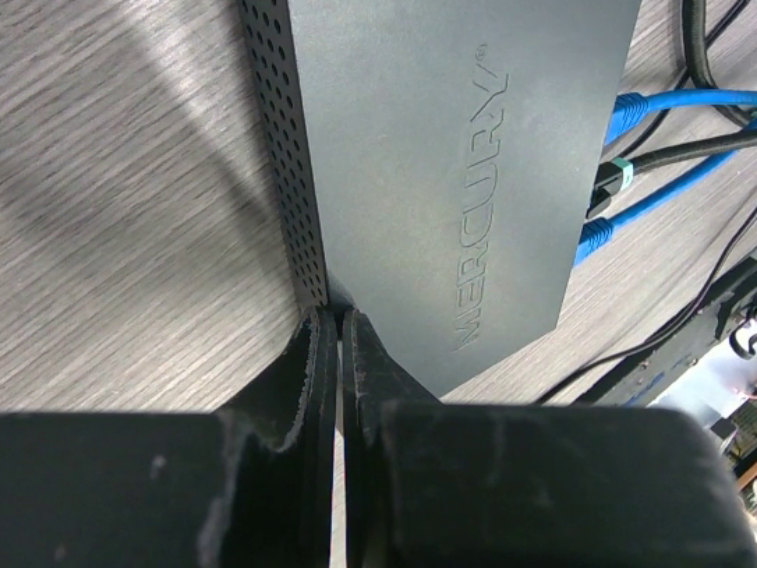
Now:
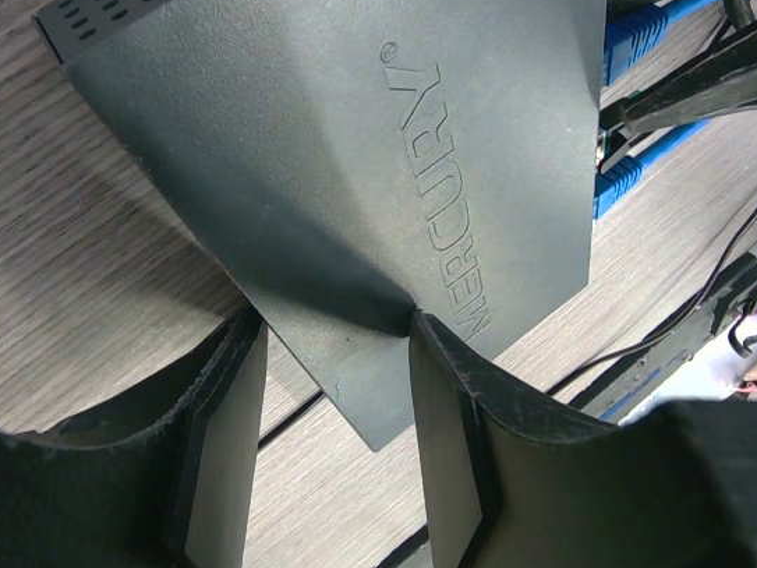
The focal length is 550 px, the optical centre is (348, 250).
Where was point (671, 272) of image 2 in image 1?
[668, 276]
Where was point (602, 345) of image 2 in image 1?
[601, 347]
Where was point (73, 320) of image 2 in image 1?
[87, 311]
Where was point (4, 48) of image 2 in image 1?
[30, 71]
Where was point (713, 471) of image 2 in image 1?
on the gripper
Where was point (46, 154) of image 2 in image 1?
[65, 162]
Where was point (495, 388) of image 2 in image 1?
on the gripper
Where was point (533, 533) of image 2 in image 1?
on the gripper
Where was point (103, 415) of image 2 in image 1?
on the gripper
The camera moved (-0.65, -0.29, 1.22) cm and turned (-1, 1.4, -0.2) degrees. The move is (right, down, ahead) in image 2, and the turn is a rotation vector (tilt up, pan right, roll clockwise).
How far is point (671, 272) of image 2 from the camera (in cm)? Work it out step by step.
In image 1: (668, 276)
Lens distortion: small
Without the rotation = (668, 276) rotated by (1, -1.4, 0.2) degrees = (650, 267)
Shift in x = 650 - 671 = -21 px
Pixels from centre = 650 - 348 = 302 px
Depth = (focal length · move right - pixels from centre · move ahead) / shift = (550 · (-0.65) - 302 · 1.22) / (-21) = (-357.5 - 368.44) / (-21) = -725.94 / (-21) = 34.6 cm
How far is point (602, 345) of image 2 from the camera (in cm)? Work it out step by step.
In image 1: (601, 347)
Lens distortion: small
Without the rotation = (601, 347) rotated by (1, -1.4, 0.2) degrees = (584, 337)
Shift in x = 584 - 602 = -18 px
Pixels from centre = 584 - 348 = 236 px
Depth = (focal length · move right - pixels from centre · move ahead) / shift = (550 · (-0.65) - 236 · 1.22) / (-18) = (-357.5 - 287.92) / (-18) = -645.42 / (-18) = 35.9 cm
